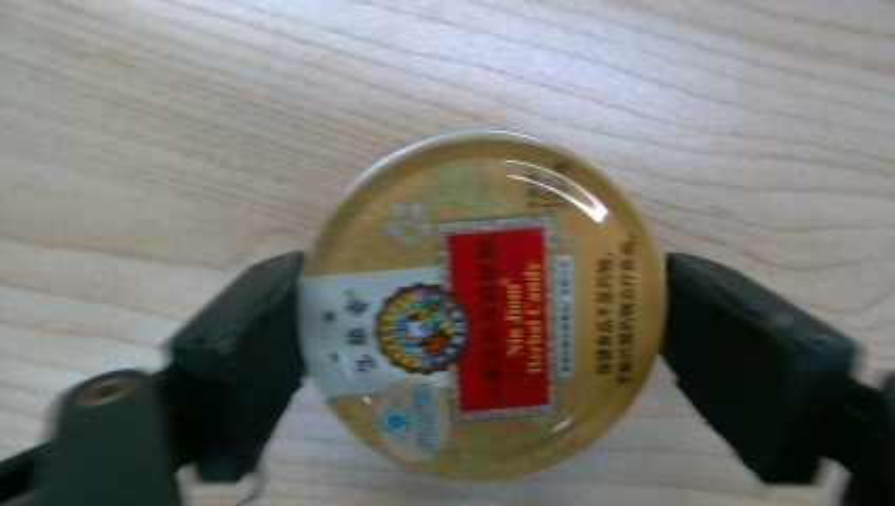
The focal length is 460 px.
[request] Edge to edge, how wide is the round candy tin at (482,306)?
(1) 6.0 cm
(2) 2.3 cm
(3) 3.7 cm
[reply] 1
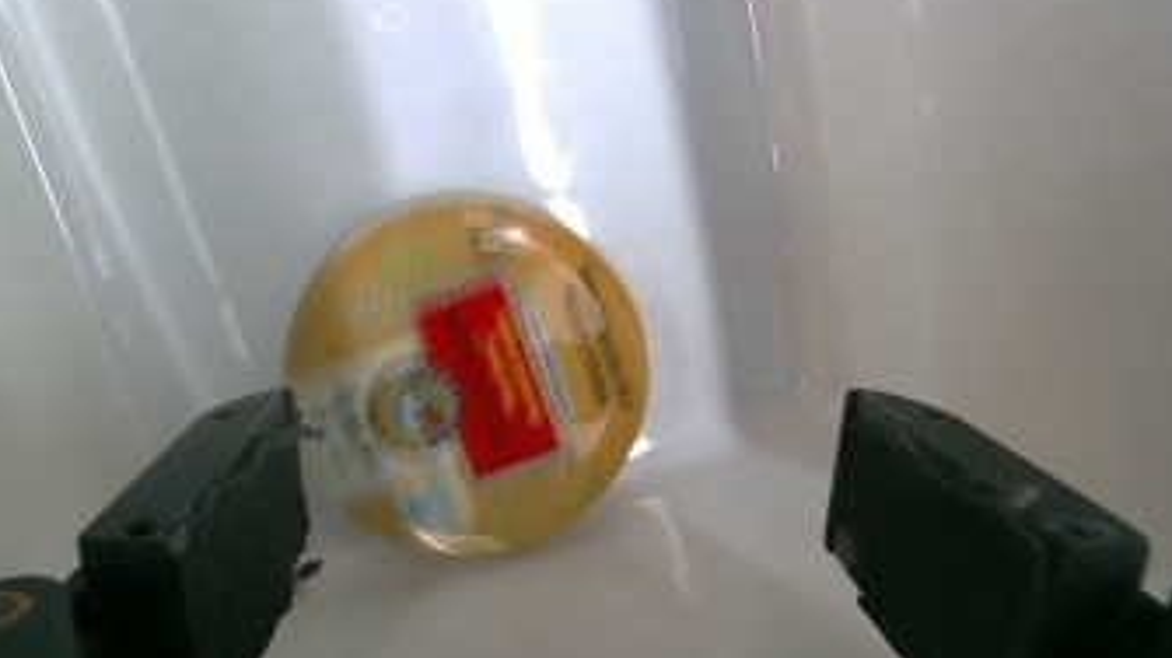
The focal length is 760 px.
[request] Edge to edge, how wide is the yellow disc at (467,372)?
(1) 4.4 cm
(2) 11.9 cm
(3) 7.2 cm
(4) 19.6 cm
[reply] 3
